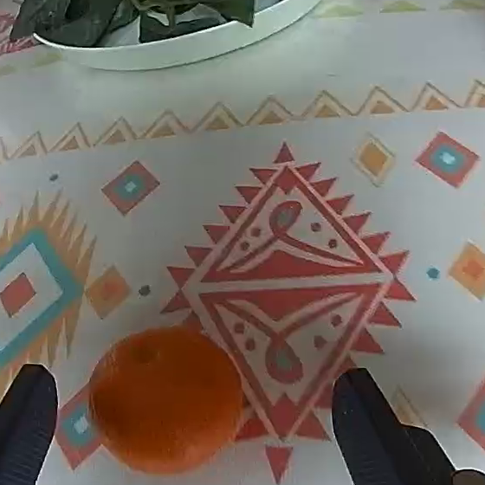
<question>Would you mind estimating how wide the orange is? Round it. Reply in plain English.</question>
<answer>Around 3 cm across.</answer>
<question>If I'm looking through this camera, how far away is the orange? Round it. Reply in plain English.</question>
<answer>Its depth is about 11 cm.</answer>
